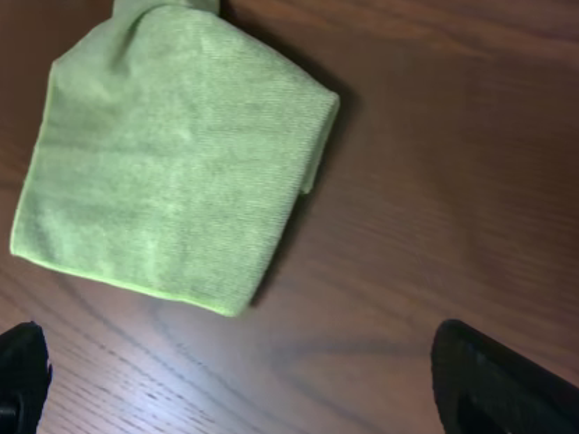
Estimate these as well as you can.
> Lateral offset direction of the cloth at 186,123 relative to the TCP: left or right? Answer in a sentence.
To center on the cloth at 186,123, the arm must translate left.
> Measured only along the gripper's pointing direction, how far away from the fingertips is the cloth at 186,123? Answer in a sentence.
Moving straight along its axis, the tool tip reaches the level of the cloth at 186,123 after 23.7 centimetres.
